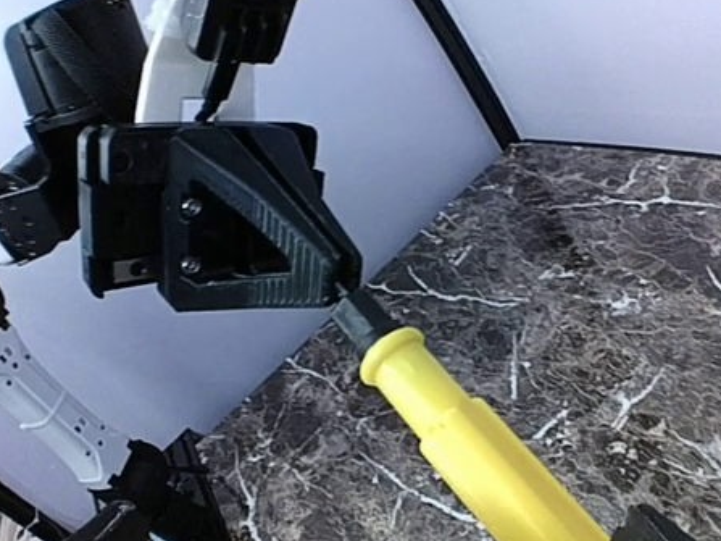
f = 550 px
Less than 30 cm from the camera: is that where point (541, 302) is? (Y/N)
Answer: N.
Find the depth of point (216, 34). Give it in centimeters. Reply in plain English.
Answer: 17.4 cm or so.
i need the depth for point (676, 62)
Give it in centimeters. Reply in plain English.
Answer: The camera is 54.5 cm from point (676, 62).
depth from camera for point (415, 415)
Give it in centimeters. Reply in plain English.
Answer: I'd estimate 12.8 cm.
